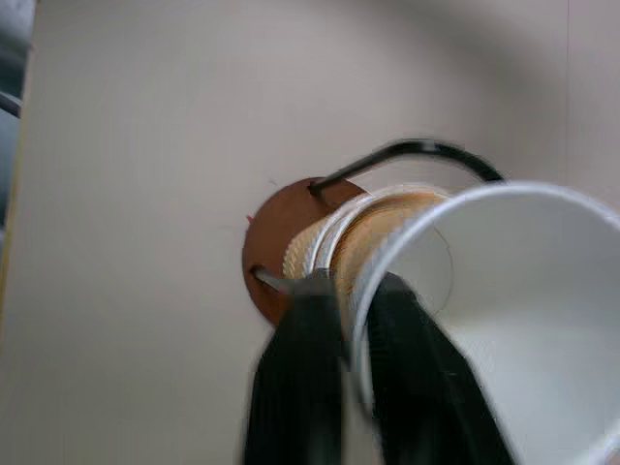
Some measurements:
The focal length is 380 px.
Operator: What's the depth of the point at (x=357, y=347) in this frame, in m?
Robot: 0.077 m
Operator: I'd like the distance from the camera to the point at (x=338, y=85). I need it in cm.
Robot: 26.6 cm
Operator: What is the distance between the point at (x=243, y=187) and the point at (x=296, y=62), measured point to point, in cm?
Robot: 9.4 cm
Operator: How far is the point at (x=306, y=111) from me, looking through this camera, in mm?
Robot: 258 mm
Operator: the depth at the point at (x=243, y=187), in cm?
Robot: 24.3 cm
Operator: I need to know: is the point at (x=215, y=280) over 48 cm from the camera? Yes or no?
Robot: No
